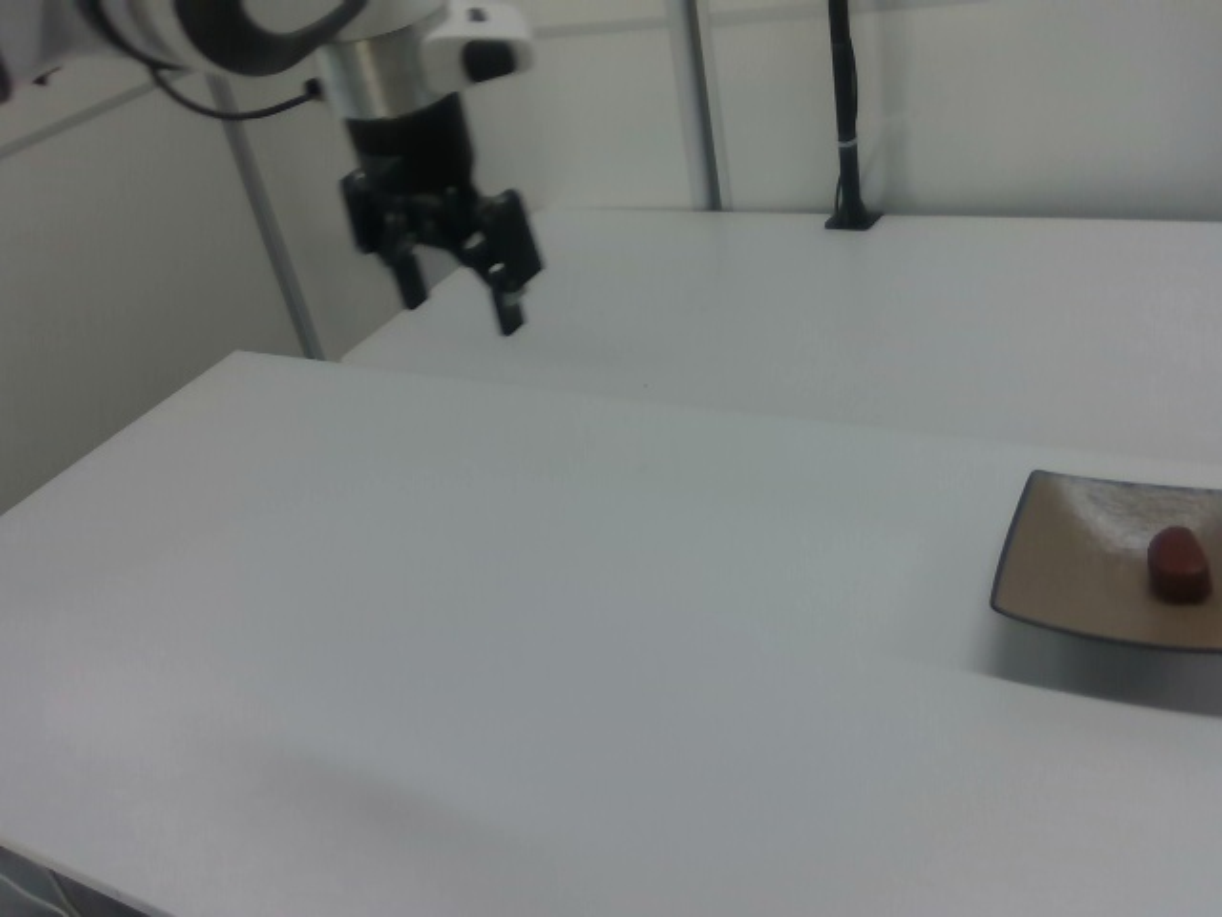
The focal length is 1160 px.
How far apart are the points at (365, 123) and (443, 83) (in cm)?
6.3
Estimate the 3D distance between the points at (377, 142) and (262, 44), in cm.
12.5
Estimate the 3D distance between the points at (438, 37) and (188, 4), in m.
0.152
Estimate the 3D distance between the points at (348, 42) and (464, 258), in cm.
15.6
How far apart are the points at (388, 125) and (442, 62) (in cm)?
5.5
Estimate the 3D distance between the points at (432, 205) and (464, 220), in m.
0.026
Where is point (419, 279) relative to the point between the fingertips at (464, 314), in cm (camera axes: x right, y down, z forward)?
-3.5, -2.7, 1.5
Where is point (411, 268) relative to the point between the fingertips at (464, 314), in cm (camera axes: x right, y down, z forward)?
-3.9, -3.4, 0.5
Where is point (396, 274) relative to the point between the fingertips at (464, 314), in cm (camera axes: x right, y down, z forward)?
-4.9, -2.8, -0.4
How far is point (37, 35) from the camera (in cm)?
61.7
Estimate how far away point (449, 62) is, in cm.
68.2
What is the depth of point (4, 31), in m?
0.601
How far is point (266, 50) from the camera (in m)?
0.592
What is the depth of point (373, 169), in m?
0.722
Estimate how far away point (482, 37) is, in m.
0.681
